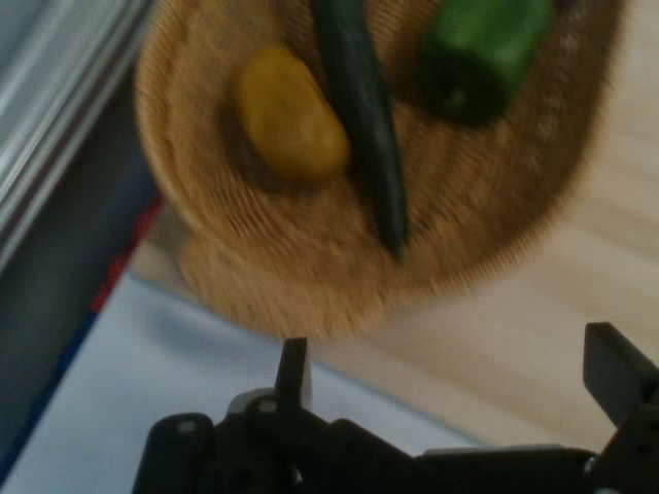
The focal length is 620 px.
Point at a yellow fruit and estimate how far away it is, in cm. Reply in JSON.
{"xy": [296, 133], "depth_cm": 36.8}
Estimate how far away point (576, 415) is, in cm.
36.1
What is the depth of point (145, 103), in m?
0.360
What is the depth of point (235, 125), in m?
0.420
